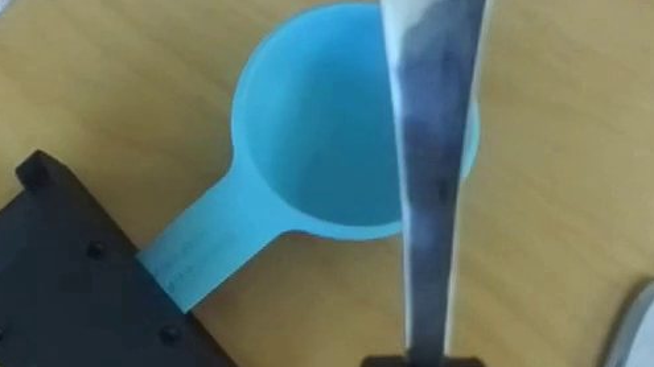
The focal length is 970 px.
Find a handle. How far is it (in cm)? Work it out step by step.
Position in the image: (227, 226)
Opposite edges: (189, 207), (239, 267)
Size in pixels = sqrt((239 - 189)^2 + (267 - 207)^2) = 78 px
Actual size: about 2.2 cm
Depth = focal length * actual size / size in pixels = 970 * 2.2 / 78 = 27.4 cm
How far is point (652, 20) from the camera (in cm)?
32.7
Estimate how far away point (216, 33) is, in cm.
31.6
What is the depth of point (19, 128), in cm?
30.9
